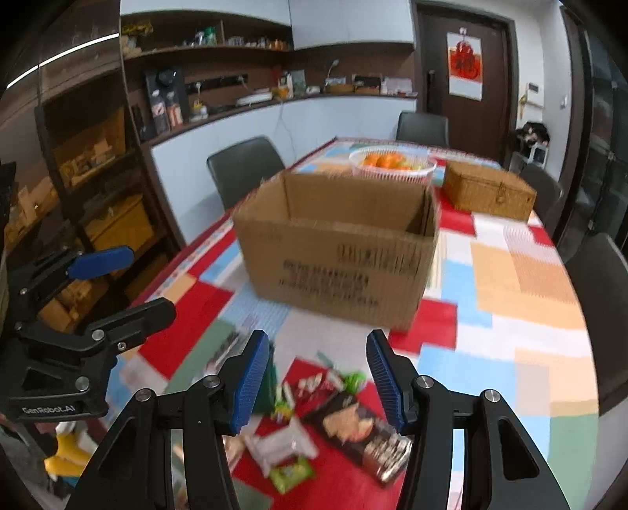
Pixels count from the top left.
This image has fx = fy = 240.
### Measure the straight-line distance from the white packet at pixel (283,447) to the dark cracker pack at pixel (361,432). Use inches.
3.2 in

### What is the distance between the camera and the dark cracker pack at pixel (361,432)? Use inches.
8.0 in

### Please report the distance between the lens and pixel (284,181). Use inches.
14.8 in

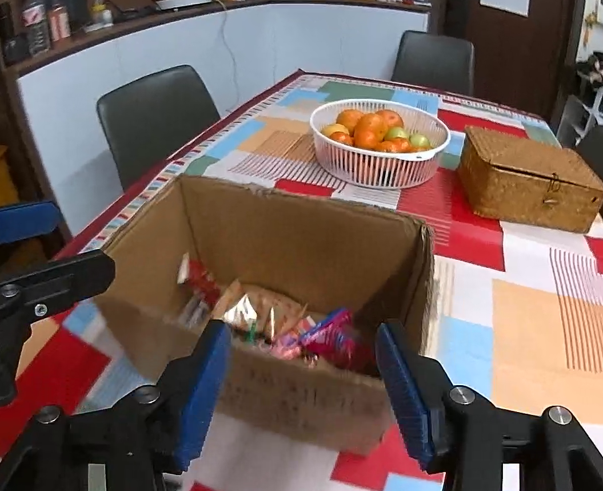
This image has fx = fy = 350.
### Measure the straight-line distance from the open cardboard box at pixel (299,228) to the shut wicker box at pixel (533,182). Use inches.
15.5 in

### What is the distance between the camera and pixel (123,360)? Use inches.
13.1 in

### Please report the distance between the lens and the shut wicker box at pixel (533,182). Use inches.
17.8 in

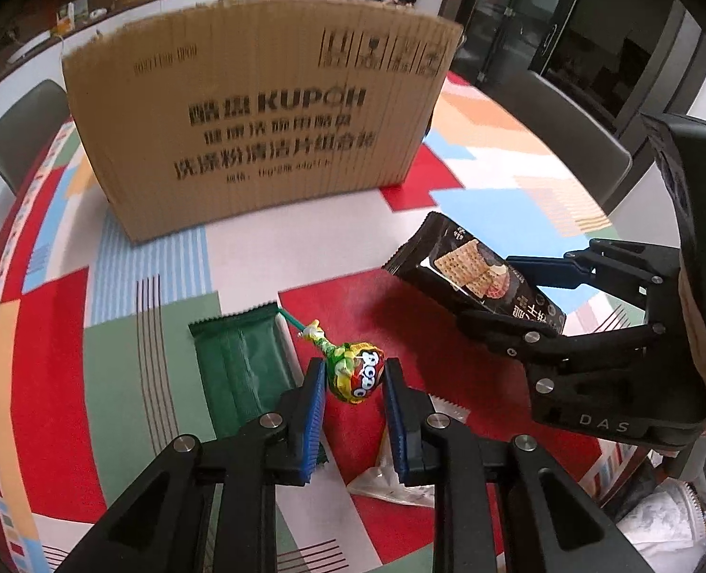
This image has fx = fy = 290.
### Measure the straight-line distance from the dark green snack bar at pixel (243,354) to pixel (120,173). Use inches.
5.2 in

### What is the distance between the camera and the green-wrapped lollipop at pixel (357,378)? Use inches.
4.3 in

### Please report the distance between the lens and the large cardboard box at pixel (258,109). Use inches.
5.3 in

